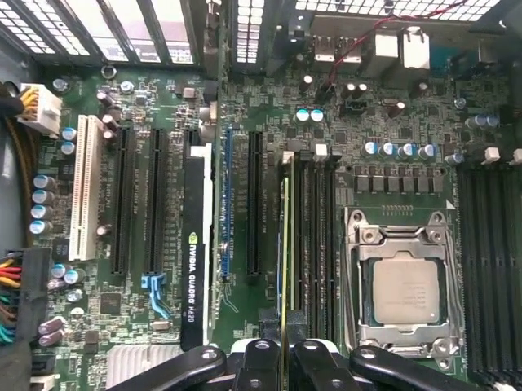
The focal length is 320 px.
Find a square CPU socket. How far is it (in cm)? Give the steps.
Position in the image: (406, 295)
Edges: (404, 255), (408, 324)
Apparent size = √((408 − 404)² + (324 − 255)²) = 69 px
Physical size ≈ 4.3 cm
Depth = focal length × physical size ÷ apparent size = 320 × 4.3 ÷ 69 = 19.9 cm
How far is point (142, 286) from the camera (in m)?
0.182
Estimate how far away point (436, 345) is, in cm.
20.2
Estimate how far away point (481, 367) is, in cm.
20.4
